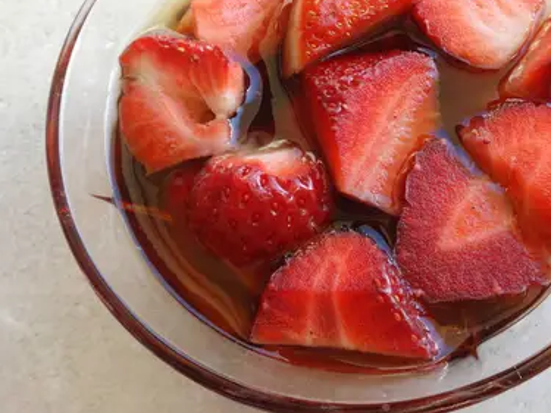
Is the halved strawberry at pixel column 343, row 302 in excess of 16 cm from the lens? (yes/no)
yes

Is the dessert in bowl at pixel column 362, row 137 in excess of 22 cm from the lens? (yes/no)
yes

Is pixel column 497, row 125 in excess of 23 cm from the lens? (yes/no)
yes

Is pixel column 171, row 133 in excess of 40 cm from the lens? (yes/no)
no

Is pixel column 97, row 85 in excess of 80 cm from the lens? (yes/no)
no

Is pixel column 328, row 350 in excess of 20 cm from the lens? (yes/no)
yes

